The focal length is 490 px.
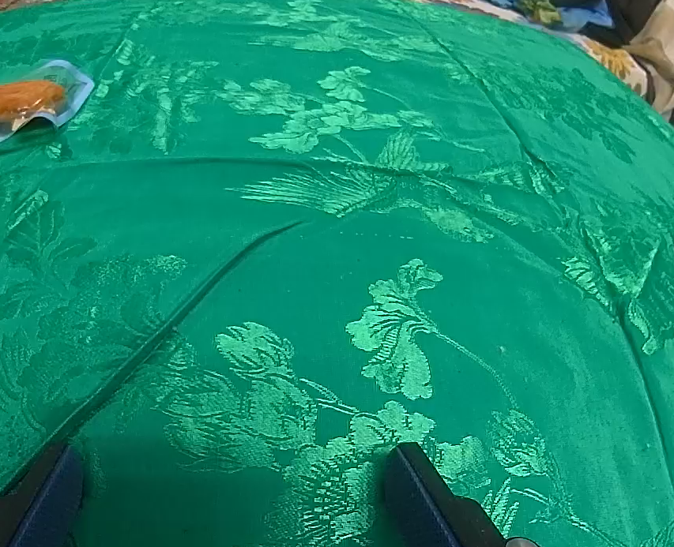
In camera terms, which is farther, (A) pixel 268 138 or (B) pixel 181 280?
(A) pixel 268 138

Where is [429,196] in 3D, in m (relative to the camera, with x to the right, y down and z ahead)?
(0.039, -0.032, 0.200)

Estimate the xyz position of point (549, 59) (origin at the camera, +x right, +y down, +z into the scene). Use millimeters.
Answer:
(211, -203, 402)

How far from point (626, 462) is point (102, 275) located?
0.182 meters

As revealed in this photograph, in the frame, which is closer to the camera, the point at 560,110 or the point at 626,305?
the point at 626,305

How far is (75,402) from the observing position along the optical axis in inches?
4.46

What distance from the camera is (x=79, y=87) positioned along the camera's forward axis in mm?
233

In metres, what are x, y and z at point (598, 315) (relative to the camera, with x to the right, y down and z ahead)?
(0.103, 0.013, 0.169)

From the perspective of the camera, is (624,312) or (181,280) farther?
(624,312)

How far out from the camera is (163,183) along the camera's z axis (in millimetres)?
182

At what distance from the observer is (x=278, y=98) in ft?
0.804

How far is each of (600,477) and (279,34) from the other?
1.070 feet

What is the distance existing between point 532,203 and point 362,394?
133 millimetres

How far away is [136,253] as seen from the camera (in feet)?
0.504

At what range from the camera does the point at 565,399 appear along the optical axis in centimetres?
14.1

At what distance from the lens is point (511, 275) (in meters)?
0.175

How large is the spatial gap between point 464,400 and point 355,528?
5.0 cm

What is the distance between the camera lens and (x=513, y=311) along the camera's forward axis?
0.162m

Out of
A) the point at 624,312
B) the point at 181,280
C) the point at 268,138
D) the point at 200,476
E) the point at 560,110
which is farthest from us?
the point at 560,110

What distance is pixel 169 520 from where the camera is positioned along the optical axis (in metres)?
0.098

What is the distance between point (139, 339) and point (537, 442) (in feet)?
0.397

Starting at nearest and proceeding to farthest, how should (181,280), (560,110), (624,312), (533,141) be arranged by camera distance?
1. (181,280)
2. (624,312)
3. (533,141)
4. (560,110)

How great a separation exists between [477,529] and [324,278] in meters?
0.096
